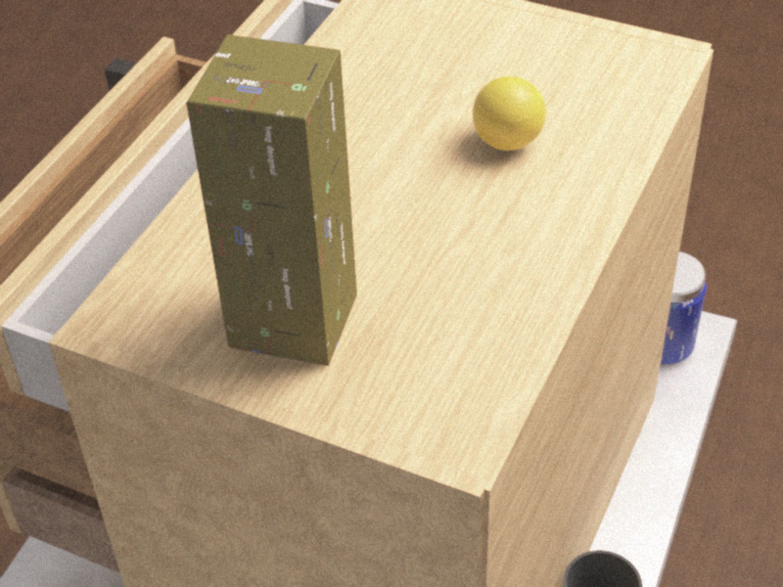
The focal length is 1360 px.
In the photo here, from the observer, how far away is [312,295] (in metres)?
0.86

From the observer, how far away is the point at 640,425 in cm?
142.3

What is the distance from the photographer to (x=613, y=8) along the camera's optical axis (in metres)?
3.28

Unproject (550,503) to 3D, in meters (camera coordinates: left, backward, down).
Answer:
(-0.123, -1.047, 0.162)

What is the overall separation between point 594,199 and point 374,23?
28.8 cm

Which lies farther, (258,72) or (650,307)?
(650,307)

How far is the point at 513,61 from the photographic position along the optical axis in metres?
1.14

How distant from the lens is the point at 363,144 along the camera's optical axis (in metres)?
1.07

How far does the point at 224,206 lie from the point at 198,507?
274mm

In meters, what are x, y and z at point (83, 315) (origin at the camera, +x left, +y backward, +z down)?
(0.215, -0.946, 0.015)

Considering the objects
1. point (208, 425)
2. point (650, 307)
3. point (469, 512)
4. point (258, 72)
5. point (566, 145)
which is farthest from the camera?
point (650, 307)

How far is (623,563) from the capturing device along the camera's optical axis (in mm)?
1217

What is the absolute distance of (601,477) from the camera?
1266 mm

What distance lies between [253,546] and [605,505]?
0.47 meters

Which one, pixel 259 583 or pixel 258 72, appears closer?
pixel 258 72

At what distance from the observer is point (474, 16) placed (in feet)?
3.89

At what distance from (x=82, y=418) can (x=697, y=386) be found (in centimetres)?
74.9
